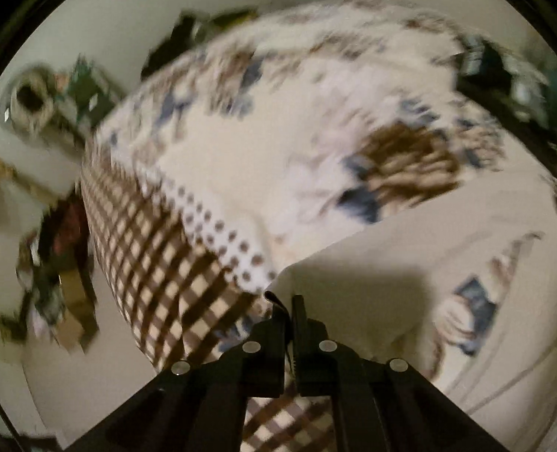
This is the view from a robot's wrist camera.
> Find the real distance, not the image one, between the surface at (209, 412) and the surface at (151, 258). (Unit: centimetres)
That's roughly 26 centimetres.
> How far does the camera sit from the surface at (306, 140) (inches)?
It's roughly 11 inches from the lens.
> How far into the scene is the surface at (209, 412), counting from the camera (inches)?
Maybe 2 inches.
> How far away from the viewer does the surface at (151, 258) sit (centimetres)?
Close to 26 centimetres.
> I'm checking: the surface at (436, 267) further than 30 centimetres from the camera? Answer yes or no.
No
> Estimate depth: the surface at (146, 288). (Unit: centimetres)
The surface at (146, 288) sits about 24 centimetres away.
